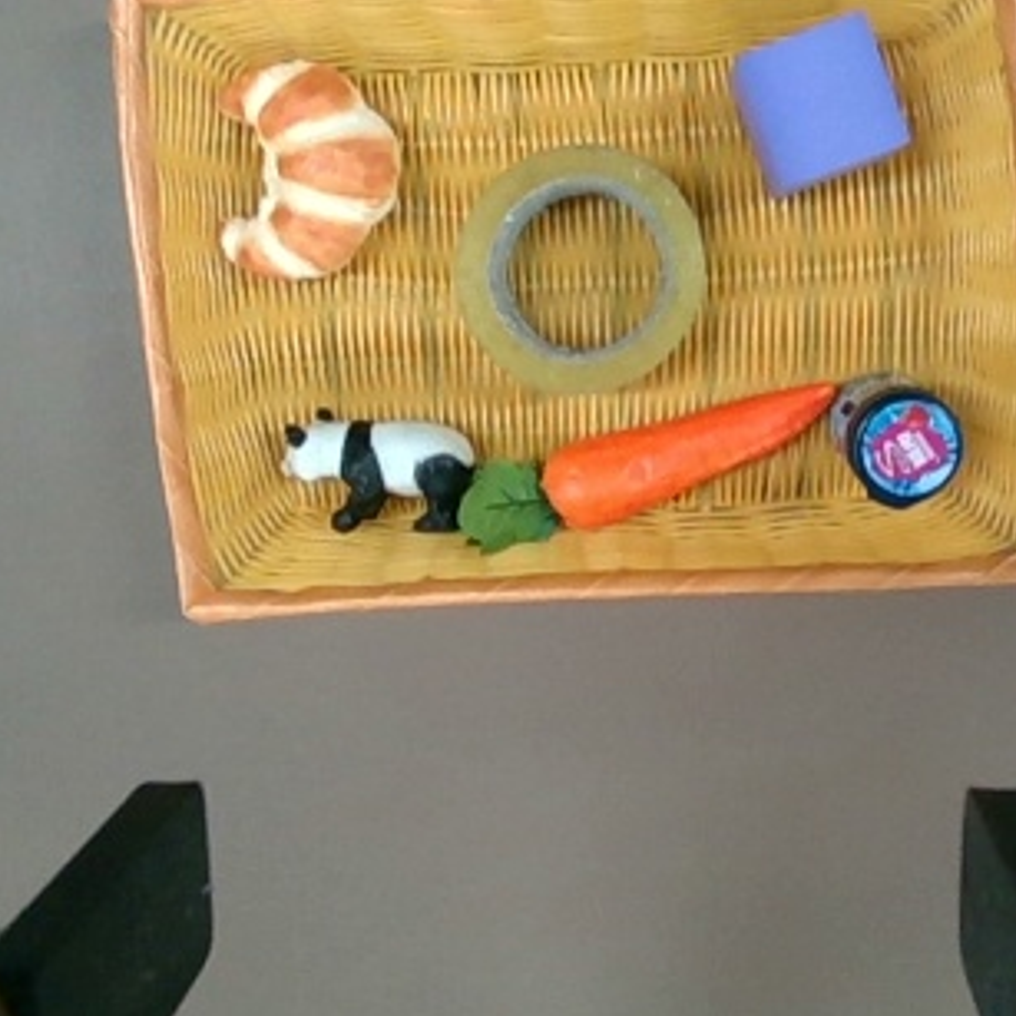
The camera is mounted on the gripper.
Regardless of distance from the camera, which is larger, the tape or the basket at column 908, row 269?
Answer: the basket
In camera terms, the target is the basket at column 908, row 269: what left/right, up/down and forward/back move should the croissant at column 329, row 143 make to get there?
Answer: right: 10.5 inches, down: 2.1 inches, forward: 1.7 inches
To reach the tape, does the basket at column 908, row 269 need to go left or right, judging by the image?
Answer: left
